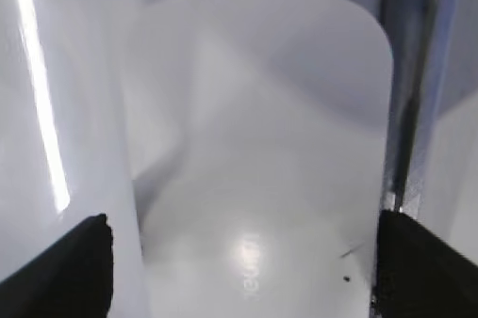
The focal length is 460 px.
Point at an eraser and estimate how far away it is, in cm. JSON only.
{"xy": [263, 156], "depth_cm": 10.7}
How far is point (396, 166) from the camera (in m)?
0.14
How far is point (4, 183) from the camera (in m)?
0.17
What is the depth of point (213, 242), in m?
0.12
